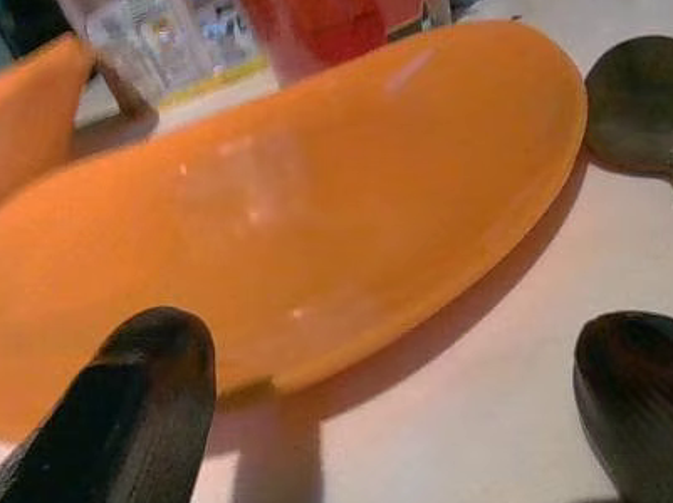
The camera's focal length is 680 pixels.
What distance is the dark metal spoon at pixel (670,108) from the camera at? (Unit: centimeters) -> 17.1 centimeters
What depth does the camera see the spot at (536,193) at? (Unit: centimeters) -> 15.1 centimeters
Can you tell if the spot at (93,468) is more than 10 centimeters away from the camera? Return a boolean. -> false
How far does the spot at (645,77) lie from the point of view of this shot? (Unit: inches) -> 7.2 inches
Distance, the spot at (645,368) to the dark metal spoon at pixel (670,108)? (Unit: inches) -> 4.4 inches
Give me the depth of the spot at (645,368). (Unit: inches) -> 3.3 inches
